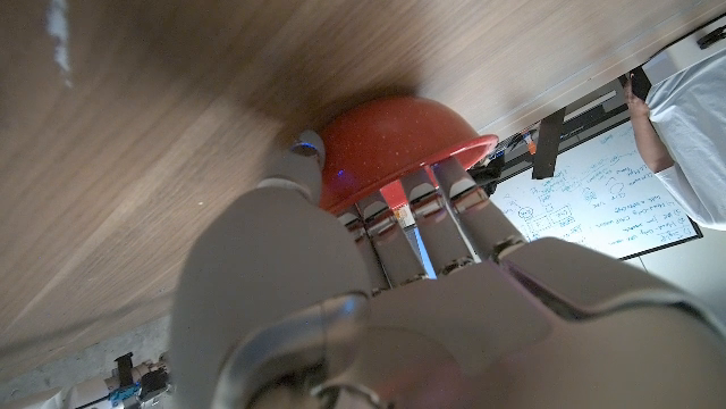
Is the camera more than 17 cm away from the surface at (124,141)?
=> no
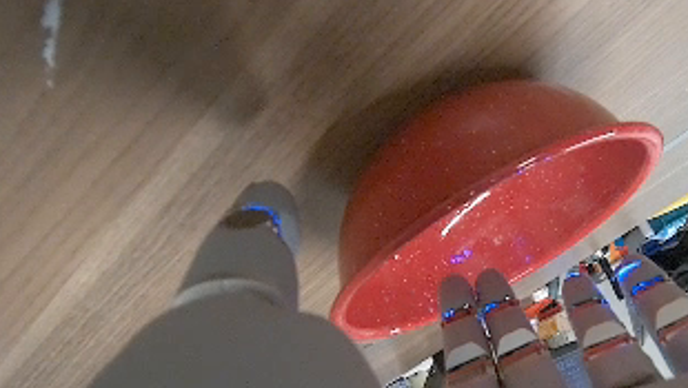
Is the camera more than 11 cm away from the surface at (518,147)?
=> yes
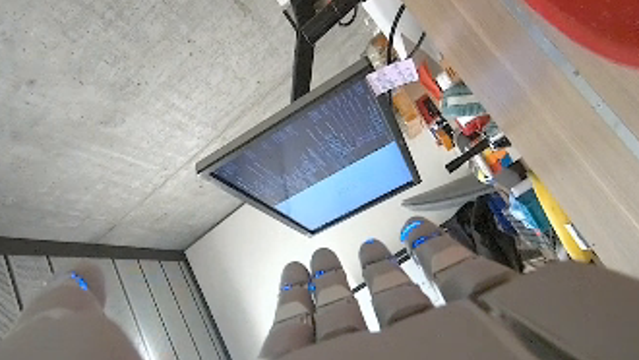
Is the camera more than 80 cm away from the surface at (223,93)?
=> yes
